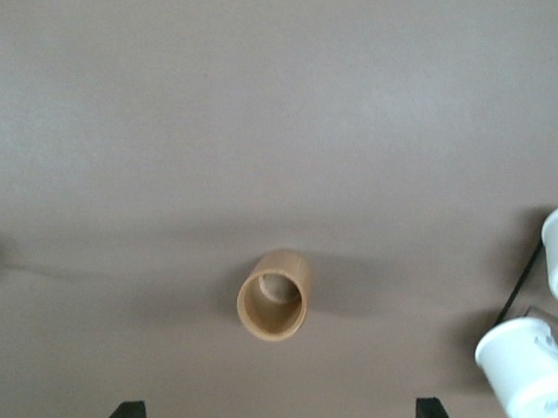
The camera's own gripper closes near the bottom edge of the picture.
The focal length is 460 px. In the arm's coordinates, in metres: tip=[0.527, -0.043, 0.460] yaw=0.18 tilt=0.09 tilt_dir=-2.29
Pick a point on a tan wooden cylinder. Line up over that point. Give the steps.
Tan wooden cylinder: pixel (273, 298)
Spot straight below the gripper: (326, 225)
Error right in the image ~ -0.068 m
Error up in the image ~ -0.089 m
Image right, in the arm's axes = (cos(yaw), sin(yaw)) = (cos(0.18), sin(0.18)) = (0.984, 0.179)
Image up, in the arm's axes = (-sin(yaw), cos(yaw)) = (-0.179, 0.984)
Move = error right * image right + error up * image up = -0.068 * (0.984, 0.179) + (-0.089) * (-0.179, 0.984) = (-0.051, -0.100) m
Goal = tip + move = (0.527, -0.043) + (-0.051, -0.100) = (0.476, -0.143) m
Distance to move = sqrt((-0.051)**2 + (-0.100)**2) = 0.112 m
Lined up before the move (within 0.02 m)? 0.112 >= 0.02, so no
